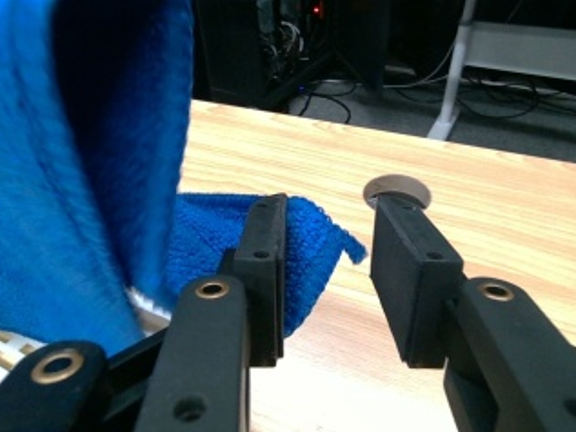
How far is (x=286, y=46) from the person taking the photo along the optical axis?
165.8cm

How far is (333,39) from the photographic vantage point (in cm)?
185.2

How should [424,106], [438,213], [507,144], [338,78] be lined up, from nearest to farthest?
1. [438,213]
2. [507,144]
3. [424,106]
4. [338,78]

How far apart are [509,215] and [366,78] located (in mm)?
1390

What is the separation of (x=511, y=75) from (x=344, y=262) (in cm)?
181.9

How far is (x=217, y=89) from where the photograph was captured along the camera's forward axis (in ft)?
5.330

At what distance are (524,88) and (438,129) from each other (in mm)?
574

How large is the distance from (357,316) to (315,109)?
5.191ft

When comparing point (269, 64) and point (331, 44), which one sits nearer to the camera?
point (269, 64)

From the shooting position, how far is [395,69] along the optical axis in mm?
1919

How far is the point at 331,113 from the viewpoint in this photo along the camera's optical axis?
1674mm

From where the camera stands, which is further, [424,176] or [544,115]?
[544,115]

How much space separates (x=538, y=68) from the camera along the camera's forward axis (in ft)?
4.158

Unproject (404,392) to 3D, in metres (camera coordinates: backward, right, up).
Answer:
(-0.187, 0.056, -0.085)

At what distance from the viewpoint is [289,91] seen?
1683mm

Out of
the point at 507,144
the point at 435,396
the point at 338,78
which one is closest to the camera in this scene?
the point at 435,396

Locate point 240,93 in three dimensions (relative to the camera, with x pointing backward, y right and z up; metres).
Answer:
(-1.585, -0.188, 0.491)

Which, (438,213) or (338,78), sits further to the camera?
(338,78)

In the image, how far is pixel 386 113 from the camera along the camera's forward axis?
5.398 feet

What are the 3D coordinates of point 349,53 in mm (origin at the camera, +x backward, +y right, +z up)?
(-1705, 269, 707)

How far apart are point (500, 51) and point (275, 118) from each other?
4.071 ft

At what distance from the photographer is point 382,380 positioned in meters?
0.192

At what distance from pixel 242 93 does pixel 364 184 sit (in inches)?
54.16
